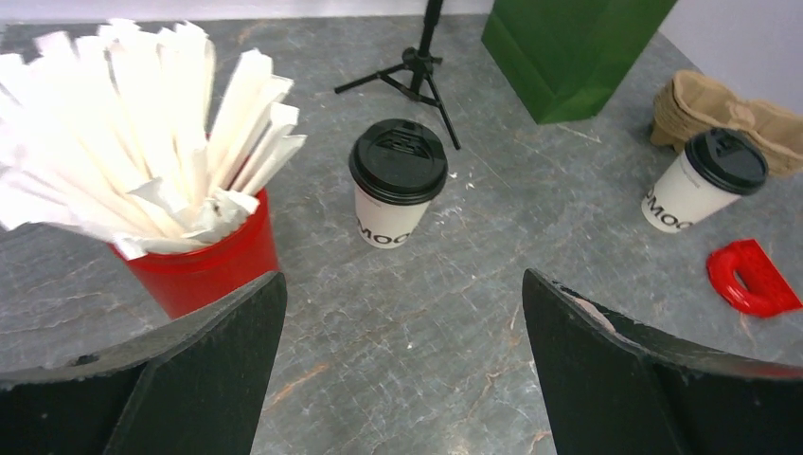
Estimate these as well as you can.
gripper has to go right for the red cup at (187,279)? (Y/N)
N
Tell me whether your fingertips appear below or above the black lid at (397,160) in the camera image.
below
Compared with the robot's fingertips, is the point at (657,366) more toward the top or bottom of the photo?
bottom
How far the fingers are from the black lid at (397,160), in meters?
0.225 meters
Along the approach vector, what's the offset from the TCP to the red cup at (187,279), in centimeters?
6.5 centimeters
